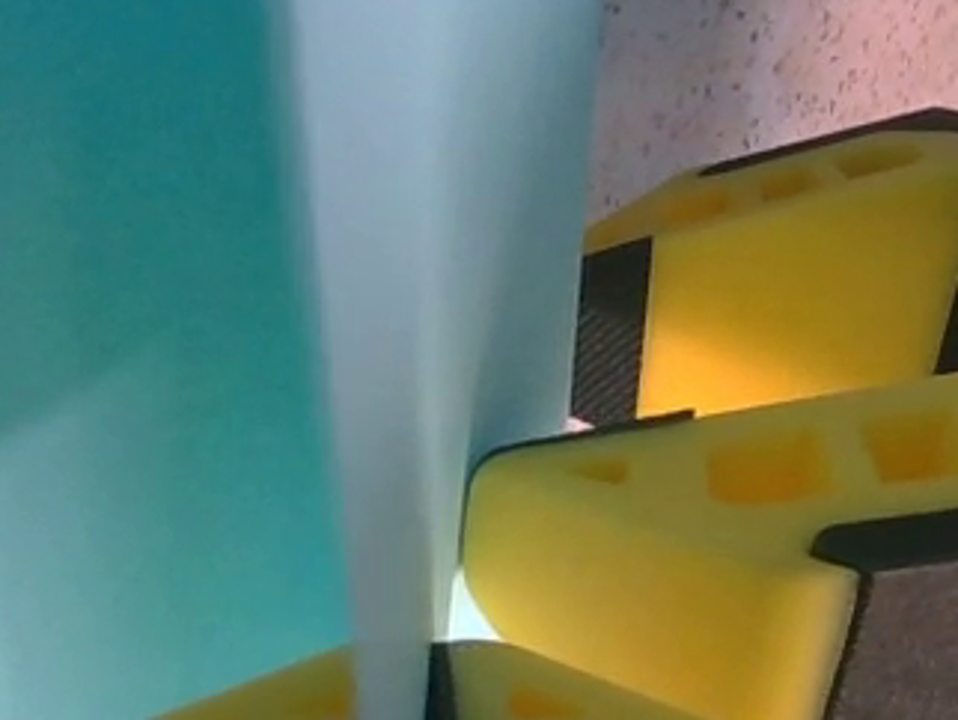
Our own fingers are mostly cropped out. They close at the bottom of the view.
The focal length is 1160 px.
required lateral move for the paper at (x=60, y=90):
left
